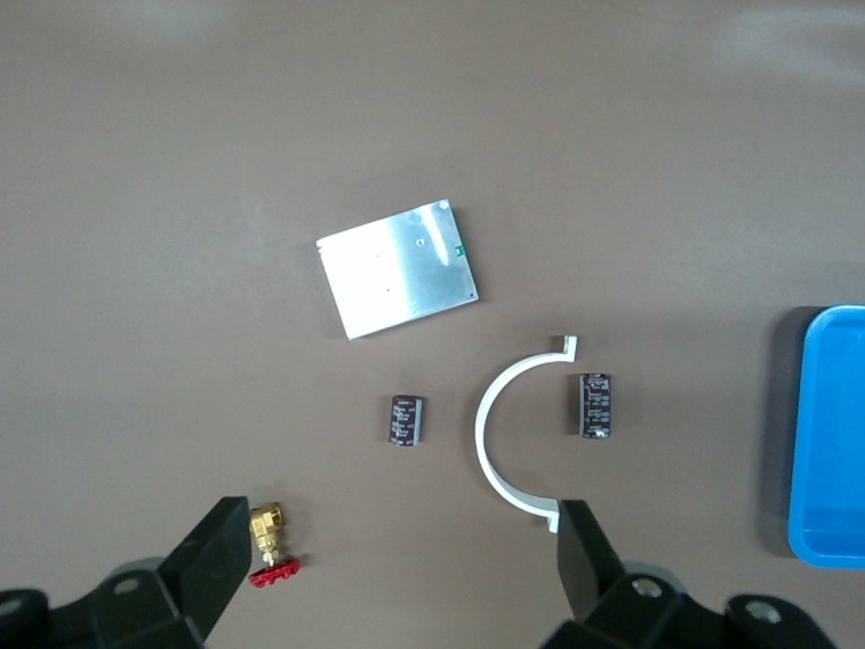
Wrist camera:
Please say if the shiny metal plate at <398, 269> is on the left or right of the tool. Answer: left
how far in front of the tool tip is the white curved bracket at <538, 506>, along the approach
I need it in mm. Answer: 354 mm
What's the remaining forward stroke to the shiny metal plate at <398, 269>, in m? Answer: 0.339 m
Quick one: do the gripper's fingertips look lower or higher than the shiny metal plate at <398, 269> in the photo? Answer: lower
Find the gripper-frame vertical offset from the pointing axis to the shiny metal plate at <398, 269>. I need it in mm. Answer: 90 mm up
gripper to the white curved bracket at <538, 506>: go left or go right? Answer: right
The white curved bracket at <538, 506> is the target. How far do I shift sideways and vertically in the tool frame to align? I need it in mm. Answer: 113 mm to the right, 148 mm down
